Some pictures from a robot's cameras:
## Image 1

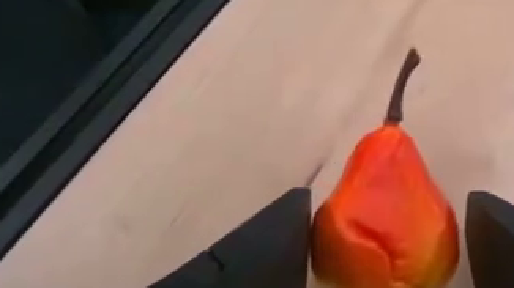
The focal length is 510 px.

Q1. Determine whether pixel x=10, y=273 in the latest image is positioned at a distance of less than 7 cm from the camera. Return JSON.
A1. {"value": false}

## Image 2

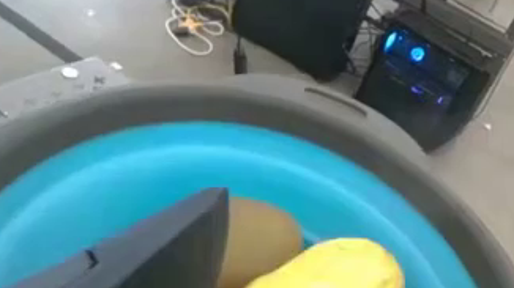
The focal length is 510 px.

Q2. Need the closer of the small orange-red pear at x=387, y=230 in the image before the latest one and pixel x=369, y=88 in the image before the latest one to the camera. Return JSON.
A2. {"value": "small orange-red pear at x=387, y=230 in the image before the latest one"}

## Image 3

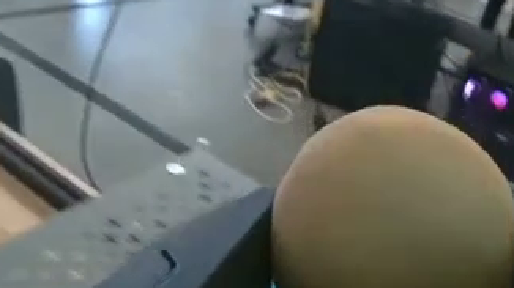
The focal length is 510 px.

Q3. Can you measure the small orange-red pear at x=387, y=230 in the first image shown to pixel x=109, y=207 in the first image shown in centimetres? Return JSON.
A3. {"value_cm": 7.9}

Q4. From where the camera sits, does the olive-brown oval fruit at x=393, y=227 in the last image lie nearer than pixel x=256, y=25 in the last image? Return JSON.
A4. {"value": true}

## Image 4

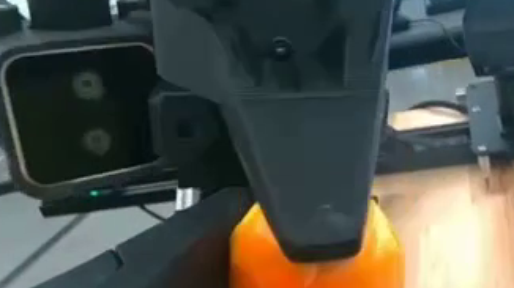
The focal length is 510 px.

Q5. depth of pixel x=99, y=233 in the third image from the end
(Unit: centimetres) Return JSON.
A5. {"value_cm": 20.9}

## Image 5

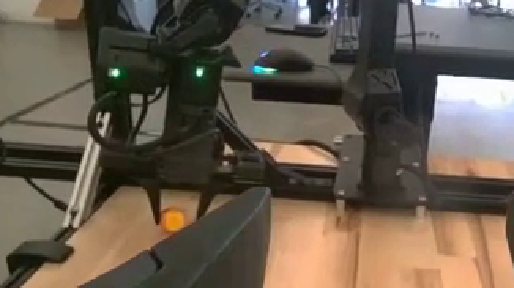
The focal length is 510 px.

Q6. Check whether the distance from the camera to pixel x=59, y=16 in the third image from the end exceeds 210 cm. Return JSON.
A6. {"value": true}

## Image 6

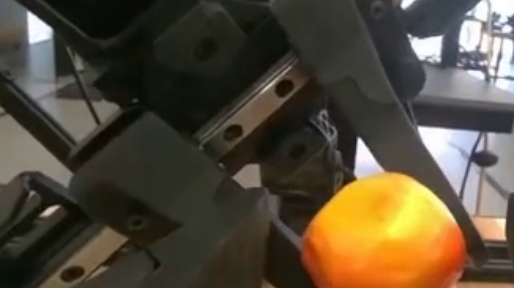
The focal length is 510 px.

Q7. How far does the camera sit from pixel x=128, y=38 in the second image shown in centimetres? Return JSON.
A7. {"value_cm": 231.5}

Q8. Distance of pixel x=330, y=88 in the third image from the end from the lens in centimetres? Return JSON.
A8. {"value_cm": 11.1}

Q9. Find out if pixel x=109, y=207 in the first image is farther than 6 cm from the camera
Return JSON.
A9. {"value": true}

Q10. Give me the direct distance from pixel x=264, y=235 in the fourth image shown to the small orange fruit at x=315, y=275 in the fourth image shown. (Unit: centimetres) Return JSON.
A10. {"value_cm": 1.1}

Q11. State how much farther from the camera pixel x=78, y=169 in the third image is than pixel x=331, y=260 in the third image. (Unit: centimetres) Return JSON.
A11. {"value_cm": 183.9}

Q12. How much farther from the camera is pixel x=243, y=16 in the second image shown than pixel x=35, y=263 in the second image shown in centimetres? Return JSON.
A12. {"value_cm": 233.2}

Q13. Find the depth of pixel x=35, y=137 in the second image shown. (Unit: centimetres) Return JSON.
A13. {"value_cm": 19.2}

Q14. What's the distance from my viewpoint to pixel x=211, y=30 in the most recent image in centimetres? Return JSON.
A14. {"value_cm": 14.2}

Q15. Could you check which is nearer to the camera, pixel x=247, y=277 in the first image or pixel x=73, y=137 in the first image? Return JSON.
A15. {"value": "pixel x=247, y=277 in the first image"}

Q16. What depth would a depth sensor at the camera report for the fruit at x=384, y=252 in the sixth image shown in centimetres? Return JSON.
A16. {"value_cm": 9.1}

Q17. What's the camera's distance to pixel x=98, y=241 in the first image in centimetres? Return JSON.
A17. {"value_cm": 14.1}

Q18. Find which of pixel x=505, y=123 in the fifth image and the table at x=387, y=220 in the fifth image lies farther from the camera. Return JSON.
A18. {"value": "pixel x=505, y=123 in the fifth image"}

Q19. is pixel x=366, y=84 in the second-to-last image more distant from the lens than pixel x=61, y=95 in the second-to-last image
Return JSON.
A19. {"value": false}

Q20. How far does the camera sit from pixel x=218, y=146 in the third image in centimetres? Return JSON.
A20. {"value_cm": 215.2}

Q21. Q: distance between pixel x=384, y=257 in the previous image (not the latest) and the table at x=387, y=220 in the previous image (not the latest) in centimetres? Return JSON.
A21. {"value_cm": 7.9}

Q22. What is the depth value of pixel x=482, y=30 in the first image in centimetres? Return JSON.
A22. {"value_cm": 13.8}

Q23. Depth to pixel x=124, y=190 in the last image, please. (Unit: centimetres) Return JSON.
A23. {"value_cm": 13.0}

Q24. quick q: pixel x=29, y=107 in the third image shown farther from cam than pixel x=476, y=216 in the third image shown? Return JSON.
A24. {"value": true}

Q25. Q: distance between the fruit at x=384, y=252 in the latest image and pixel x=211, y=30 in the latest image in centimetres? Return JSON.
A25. {"value_cm": 8.0}

